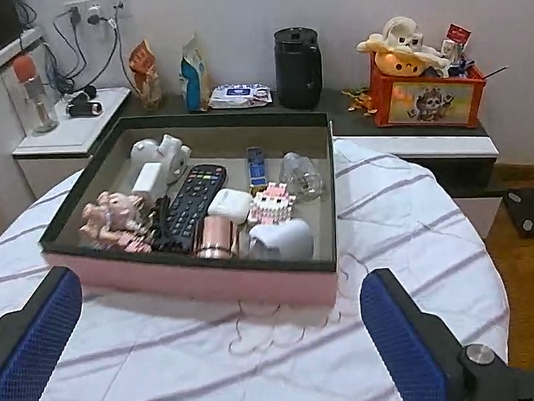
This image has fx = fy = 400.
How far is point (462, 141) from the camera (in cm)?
98.4
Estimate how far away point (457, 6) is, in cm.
104.4
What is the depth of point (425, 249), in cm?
35.9
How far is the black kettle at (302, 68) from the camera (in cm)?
120.0
